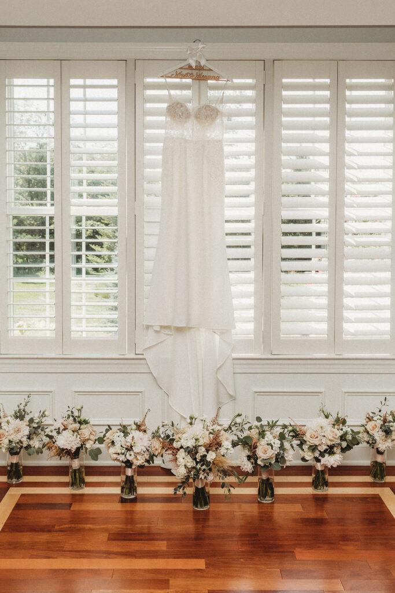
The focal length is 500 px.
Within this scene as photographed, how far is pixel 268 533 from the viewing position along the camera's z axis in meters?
2.65

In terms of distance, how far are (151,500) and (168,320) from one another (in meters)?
1.09

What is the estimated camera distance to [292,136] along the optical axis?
330cm

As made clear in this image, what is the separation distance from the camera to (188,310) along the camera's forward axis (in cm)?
325

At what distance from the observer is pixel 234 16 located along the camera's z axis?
9.50ft

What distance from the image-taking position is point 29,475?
331cm

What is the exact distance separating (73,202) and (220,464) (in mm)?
1888

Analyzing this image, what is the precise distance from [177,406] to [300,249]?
1319 millimetres

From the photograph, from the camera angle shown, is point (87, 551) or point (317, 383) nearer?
point (87, 551)

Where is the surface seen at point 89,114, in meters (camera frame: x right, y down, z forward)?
(-0.70, -1.18, 3.29)

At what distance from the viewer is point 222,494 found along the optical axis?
307 cm

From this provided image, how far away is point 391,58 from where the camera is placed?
3273 mm

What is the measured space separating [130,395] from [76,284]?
2.75 feet

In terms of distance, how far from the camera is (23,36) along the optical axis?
10.9ft

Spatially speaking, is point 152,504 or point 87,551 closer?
point 87,551

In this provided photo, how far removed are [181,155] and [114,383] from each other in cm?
158

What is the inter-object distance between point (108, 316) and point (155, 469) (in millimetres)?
1079

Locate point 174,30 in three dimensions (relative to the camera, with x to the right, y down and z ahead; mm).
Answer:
(-147, -1726, 3277)

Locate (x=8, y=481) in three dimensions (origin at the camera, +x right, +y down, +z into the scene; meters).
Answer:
(-1.20, 1.17, 3.20)

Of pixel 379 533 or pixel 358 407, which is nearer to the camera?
pixel 379 533

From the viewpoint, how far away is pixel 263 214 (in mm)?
3355
